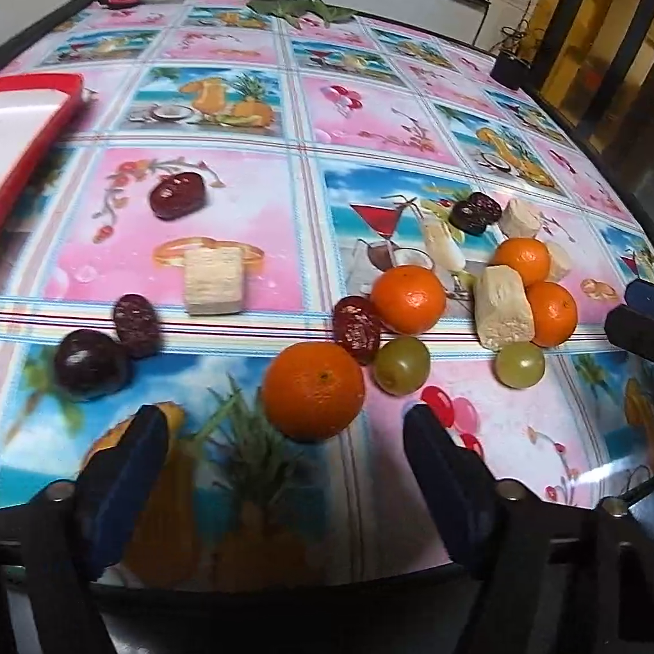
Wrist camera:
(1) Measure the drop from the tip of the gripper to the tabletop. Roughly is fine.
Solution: about 2 cm
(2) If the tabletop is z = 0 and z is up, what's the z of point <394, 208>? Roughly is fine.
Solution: about 0 cm
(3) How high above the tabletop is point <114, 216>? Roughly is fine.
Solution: about 0 cm
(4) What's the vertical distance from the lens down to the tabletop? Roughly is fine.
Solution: about 14 cm
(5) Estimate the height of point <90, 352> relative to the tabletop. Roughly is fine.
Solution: about 2 cm
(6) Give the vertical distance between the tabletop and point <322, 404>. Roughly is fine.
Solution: about 3 cm
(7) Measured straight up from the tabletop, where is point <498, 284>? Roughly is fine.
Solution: about 2 cm
